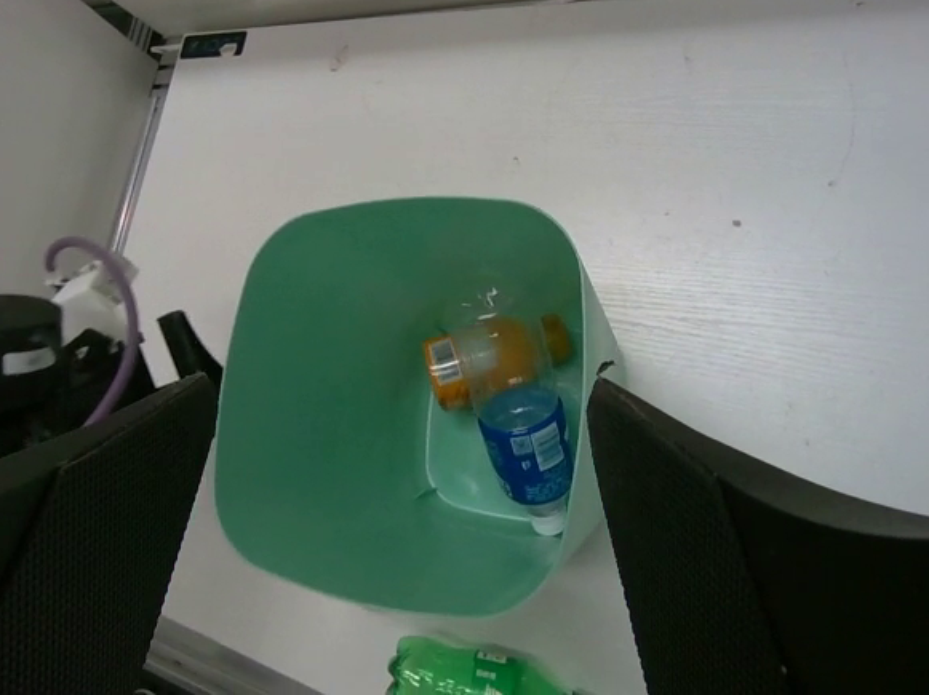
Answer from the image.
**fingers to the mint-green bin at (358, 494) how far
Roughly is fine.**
approximately 33 cm

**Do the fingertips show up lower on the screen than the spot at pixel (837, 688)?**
no

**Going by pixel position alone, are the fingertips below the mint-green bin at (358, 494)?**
no

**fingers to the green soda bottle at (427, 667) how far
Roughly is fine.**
approximately 42 cm

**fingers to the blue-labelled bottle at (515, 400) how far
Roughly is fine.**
approximately 32 cm

